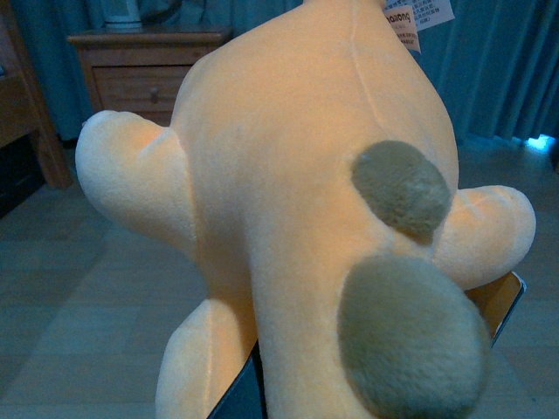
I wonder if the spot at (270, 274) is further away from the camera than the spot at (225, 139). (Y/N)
N
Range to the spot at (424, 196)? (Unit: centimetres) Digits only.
6.2
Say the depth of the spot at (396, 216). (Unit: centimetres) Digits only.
6.2
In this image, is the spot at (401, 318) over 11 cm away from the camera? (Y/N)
N
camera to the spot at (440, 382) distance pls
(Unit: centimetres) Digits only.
4.5
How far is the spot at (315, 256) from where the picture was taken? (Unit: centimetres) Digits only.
6.1
